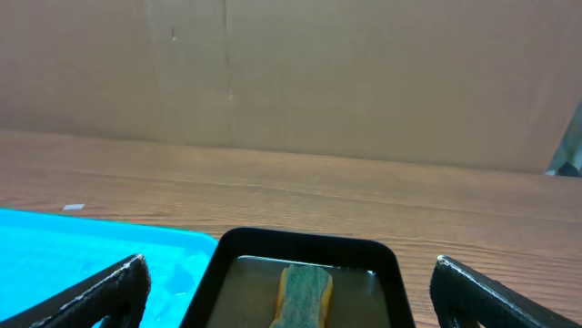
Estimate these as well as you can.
<question>Please report the distance between the lens and the spot at [552, 251].</question>
<answer>It's 38.6 cm away.</answer>
<question>What distance is the spot at [439, 229] from the camera at?</question>
<answer>42.0 cm from the camera.</answer>
<question>What depth would a depth sensor at the camera report for the spot at [27, 94]?</question>
<answer>I'd estimate 64.8 cm.</answer>
<question>I need to know: is the spot at [155, 240] over 30 cm from the camera?</question>
<answer>yes</answer>
<question>How much distance separates the camera from the spot at [25, 239]?</question>
<answer>Approximately 36.0 cm.</answer>
